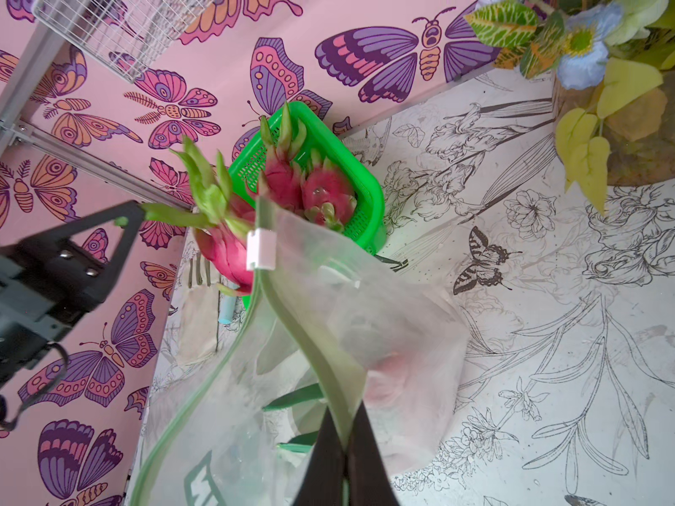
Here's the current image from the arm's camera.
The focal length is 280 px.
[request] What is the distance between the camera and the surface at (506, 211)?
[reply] I'd estimate 14.5 inches.
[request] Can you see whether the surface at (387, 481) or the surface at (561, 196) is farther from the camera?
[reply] Probably the surface at (561, 196).
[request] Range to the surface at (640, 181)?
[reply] 11.6 inches from the camera.
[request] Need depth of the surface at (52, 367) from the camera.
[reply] I'd say 24.5 inches.
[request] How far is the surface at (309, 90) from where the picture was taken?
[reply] Roughly 21.2 inches.
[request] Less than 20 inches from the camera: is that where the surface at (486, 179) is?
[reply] yep
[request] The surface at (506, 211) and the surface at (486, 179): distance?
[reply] ~2.1 inches
